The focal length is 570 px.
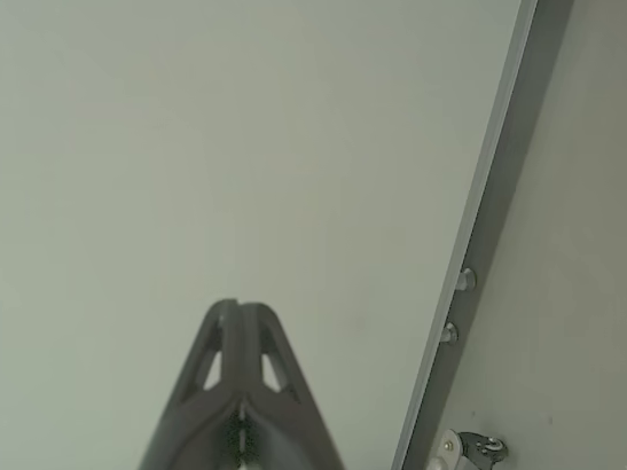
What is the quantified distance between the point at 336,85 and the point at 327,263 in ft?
0.744

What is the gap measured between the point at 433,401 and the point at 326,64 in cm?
59.4

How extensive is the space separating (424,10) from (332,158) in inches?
7.19

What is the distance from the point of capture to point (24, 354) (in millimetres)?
688

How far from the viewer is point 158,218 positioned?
0.668 m

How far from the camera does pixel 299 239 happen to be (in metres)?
0.728

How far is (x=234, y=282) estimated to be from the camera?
0.730 m

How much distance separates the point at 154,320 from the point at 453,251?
0.408 meters

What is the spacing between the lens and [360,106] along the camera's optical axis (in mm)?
670

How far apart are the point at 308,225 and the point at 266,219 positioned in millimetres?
55

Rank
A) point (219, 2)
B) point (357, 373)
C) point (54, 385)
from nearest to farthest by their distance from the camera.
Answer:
point (219, 2)
point (54, 385)
point (357, 373)

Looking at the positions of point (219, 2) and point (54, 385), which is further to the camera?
point (54, 385)

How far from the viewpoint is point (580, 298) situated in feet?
2.252

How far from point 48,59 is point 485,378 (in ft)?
2.375

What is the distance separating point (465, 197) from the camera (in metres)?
0.752

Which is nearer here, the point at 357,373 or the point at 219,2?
the point at 219,2

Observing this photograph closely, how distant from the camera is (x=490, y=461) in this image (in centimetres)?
78.4

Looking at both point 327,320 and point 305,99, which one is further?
point 327,320

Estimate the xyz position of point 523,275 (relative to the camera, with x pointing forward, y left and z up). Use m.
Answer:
(0.790, -0.273, -0.055)

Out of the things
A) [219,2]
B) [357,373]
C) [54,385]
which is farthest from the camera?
[357,373]

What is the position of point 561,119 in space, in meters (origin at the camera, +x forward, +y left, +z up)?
(0.730, -0.291, 0.136)

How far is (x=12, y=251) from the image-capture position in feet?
2.051

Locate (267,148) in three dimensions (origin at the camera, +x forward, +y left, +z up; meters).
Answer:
(0.668, 0.054, 0.101)
